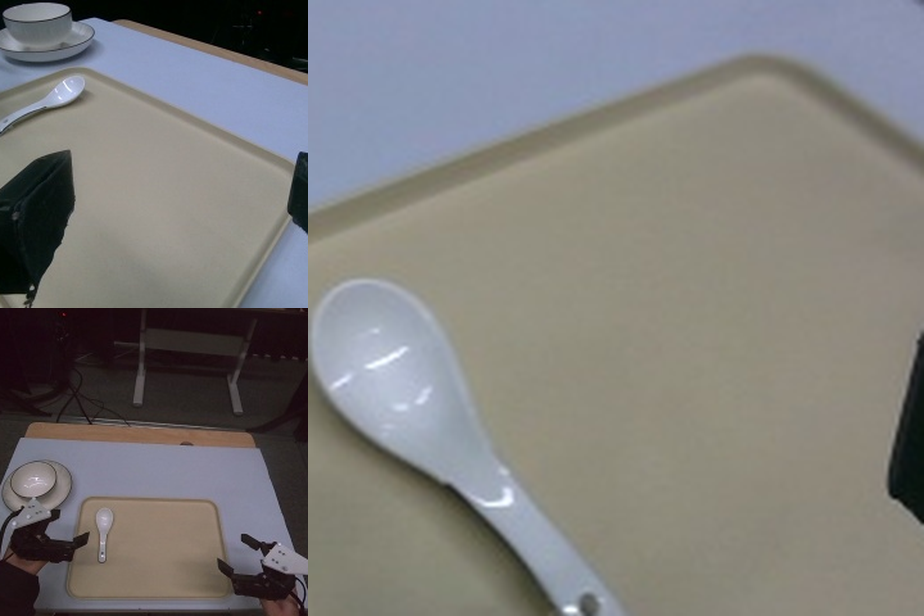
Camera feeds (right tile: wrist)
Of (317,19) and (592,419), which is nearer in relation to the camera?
(592,419)

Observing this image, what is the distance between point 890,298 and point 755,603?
162 millimetres

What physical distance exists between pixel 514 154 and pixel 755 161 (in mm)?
121

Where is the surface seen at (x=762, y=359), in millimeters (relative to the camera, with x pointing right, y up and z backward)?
(52, -19, -301)

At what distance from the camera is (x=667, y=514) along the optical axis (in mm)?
243

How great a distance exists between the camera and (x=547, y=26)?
0.41m

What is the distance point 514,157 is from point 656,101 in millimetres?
91

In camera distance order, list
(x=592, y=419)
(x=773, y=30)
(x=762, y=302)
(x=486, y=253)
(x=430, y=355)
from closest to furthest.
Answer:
1. (x=430, y=355)
2. (x=592, y=419)
3. (x=486, y=253)
4. (x=762, y=302)
5. (x=773, y=30)

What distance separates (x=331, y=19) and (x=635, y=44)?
163 millimetres

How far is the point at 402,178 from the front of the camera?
28.4cm

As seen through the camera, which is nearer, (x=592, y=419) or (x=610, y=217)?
(x=592, y=419)

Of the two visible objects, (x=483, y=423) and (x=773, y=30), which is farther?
(x=773, y=30)

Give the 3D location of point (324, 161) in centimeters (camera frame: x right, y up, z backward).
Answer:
(-11.7, 6.0, -29.5)

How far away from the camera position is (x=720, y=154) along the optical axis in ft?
1.24

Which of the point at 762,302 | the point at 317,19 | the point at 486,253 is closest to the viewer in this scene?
the point at 486,253

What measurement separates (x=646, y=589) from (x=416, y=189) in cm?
16.6

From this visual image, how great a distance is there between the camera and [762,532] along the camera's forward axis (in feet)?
0.82

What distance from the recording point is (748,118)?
406 millimetres

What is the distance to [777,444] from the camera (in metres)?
0.28

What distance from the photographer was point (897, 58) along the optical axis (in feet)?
1.66

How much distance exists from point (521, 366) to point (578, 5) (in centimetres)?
26.1

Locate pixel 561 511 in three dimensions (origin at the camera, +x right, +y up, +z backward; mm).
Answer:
(-17, -61, -230)

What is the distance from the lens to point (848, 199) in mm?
387
